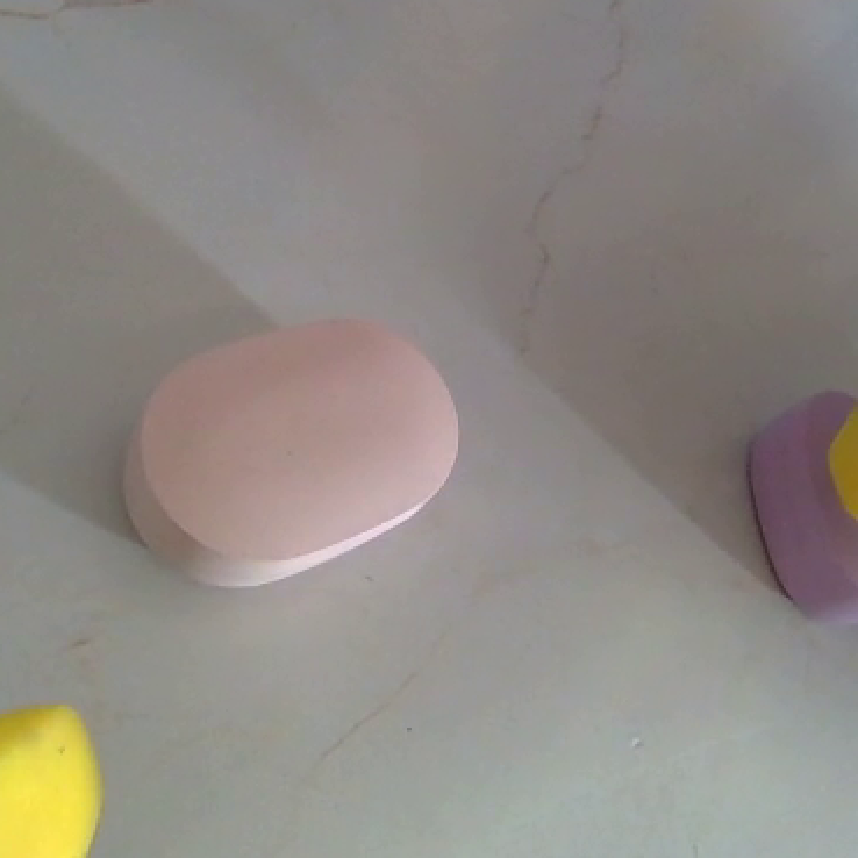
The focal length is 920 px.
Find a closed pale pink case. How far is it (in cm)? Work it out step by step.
Position in the image: (289, 447)
Edge pixels: (129, 514), (442, 382)
Span in pixels = sqrt((442 - 129)^2 + (514 - 382)^2) = 340 px
True span ≈ 6.0 cm
Depth = focal length * true span / span in pixels = 920 * 6.0 / 340 = 16.2 cm
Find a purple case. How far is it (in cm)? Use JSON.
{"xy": [835, 547], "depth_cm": 22.0}
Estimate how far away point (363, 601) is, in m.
0.177
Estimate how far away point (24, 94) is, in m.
0.182
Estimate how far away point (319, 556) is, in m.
0.156
